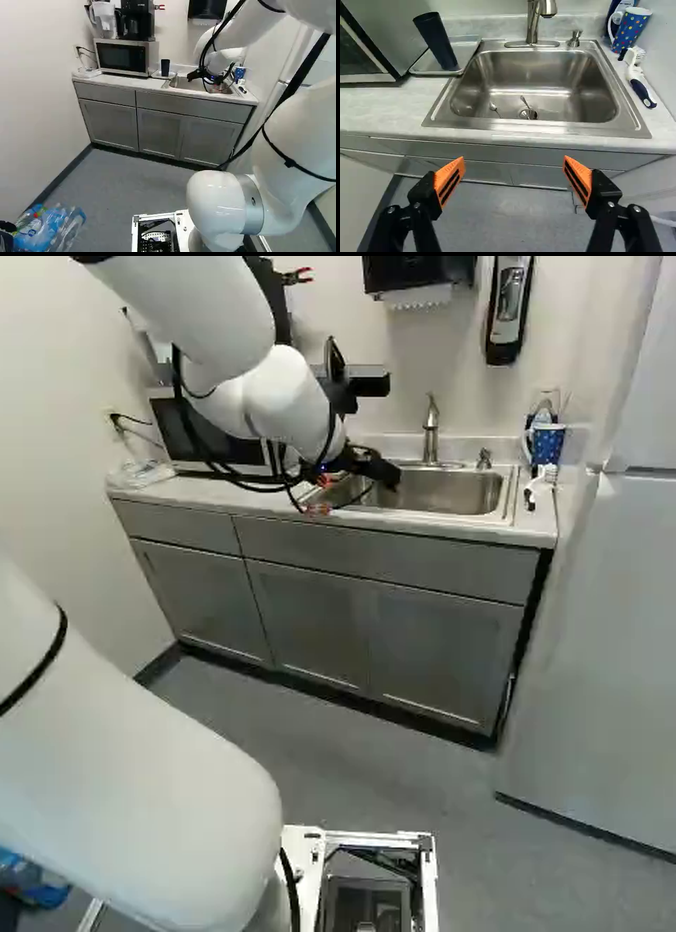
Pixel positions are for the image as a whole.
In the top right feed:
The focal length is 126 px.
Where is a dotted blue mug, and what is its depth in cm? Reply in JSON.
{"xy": [630, 31], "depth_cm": 43.9}
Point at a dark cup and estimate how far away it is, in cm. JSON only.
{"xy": [437, 42], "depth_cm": 43.8}
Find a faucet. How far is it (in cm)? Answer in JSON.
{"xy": [533, 23], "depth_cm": 49.3}
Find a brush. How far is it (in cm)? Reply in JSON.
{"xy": [639, 84], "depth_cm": 37.7}
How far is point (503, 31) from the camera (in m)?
0.63
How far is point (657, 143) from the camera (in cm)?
29.8
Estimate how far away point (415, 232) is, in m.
0.09
